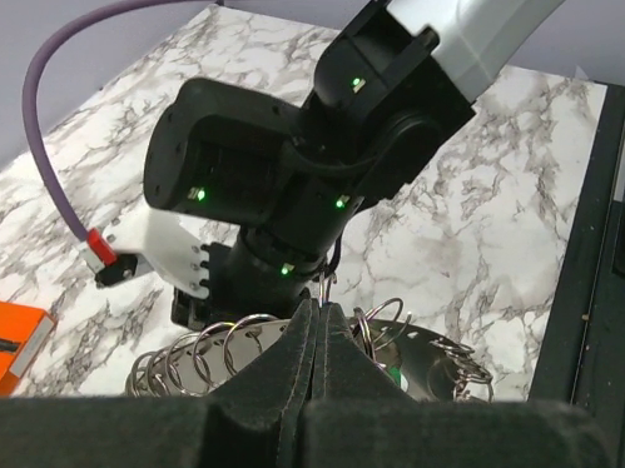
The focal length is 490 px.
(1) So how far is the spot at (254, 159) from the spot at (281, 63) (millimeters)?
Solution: Best guess: 583 mm.
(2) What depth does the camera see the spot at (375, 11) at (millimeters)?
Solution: The depth is 264 mm.
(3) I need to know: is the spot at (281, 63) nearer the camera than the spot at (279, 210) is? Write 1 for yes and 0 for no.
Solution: 0
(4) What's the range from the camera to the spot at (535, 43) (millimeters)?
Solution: About 752 mm from the camera.
